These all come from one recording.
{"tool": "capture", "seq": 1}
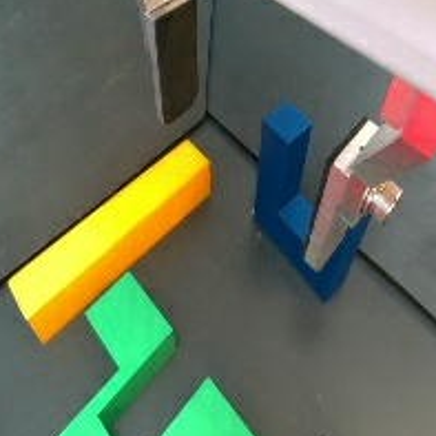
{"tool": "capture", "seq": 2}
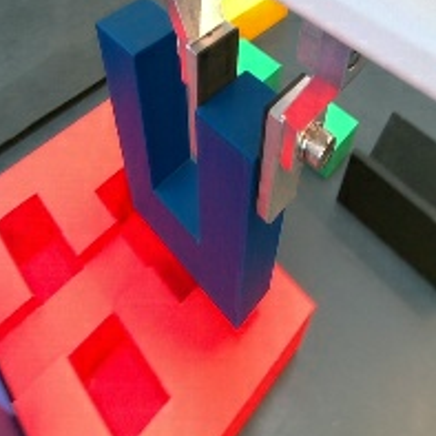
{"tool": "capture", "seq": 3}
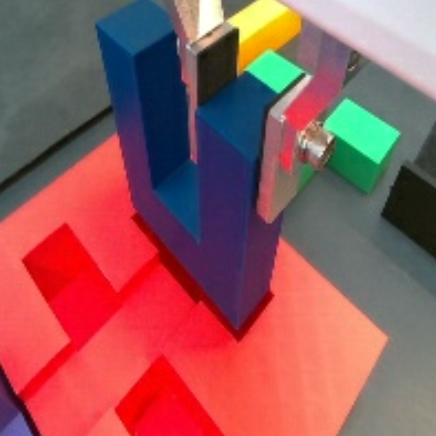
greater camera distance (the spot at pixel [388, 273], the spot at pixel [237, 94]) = the spot at pixel [388, 273]
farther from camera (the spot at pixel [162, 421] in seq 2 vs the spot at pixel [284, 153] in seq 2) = the spot at pixel [162, 421] in seq 2
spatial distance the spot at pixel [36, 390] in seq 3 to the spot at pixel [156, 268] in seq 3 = 89 mm
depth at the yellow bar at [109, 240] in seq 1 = 310 mm
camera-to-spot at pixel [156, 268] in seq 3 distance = 236 mm
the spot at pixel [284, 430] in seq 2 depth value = 239 mm
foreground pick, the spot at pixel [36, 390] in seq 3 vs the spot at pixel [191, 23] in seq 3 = the spot at pixel [191, 23] in seq 3
